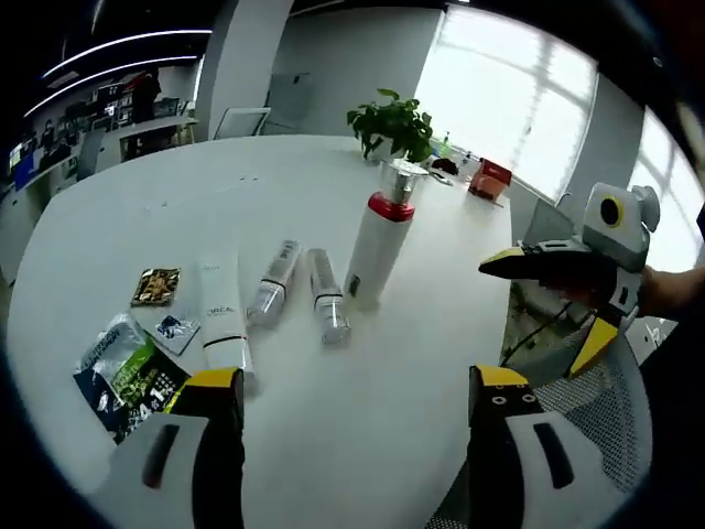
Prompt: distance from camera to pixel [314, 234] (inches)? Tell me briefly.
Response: 14.9 inches.

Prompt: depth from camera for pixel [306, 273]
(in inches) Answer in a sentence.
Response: That's 11.8 inches.

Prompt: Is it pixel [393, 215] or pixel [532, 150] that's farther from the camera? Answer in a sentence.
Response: Pixel [532, 150] is deeper.

